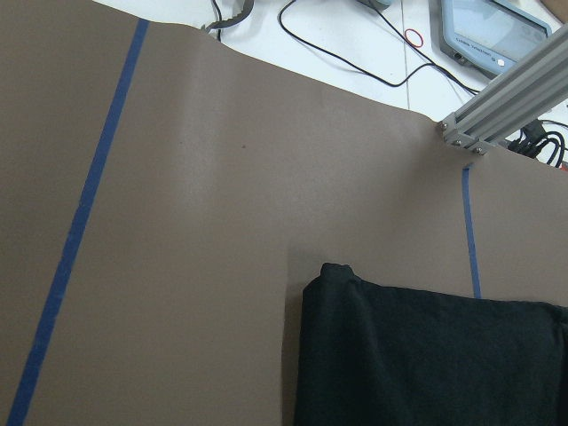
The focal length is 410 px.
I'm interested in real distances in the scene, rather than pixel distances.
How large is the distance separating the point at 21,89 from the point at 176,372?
26.5cm

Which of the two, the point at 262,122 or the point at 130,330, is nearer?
the point at 130,330

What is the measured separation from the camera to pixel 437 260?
1.462 ft

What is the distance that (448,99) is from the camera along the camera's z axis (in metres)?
0.735

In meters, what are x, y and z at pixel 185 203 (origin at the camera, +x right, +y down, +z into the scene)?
(-0.087, -0.010, 0.361)

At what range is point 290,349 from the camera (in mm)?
353

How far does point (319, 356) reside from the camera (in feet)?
1.128

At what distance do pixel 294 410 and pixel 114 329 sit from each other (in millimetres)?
156

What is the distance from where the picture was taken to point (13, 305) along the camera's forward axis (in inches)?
11.25

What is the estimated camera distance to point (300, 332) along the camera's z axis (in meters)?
0.361

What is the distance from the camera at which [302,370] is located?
1.116 ft

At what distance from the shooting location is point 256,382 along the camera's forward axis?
1.083 ft

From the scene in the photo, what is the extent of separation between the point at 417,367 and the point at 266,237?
0.187m

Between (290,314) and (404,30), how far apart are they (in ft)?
2.048

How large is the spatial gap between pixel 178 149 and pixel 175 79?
7.8 centimetres

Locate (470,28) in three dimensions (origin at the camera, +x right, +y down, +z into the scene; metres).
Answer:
(0.366, -0.367, 0.810)

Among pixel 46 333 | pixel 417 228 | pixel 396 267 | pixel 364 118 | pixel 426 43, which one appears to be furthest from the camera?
pixel 426 43

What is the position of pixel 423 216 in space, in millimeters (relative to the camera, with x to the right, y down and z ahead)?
(155, 2, 461)

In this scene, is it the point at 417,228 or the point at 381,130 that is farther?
the point at 381,130

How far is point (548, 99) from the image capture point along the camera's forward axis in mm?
434

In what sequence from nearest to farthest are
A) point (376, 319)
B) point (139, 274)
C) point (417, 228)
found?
1. point (139, 274)
2. point (376, 319)
3. point (417, 228)

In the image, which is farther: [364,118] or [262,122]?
[364,118]

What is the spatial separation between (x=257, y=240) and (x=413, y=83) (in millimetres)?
490
